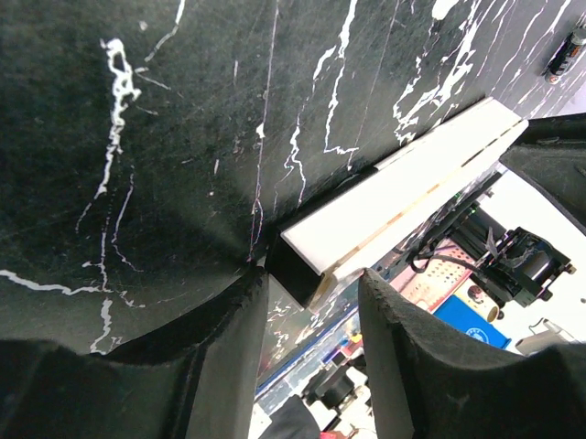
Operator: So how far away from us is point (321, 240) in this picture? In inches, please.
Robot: 5.1
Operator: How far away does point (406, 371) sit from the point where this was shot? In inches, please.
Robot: 2.7
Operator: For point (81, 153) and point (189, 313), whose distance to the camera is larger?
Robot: point (189, 313)
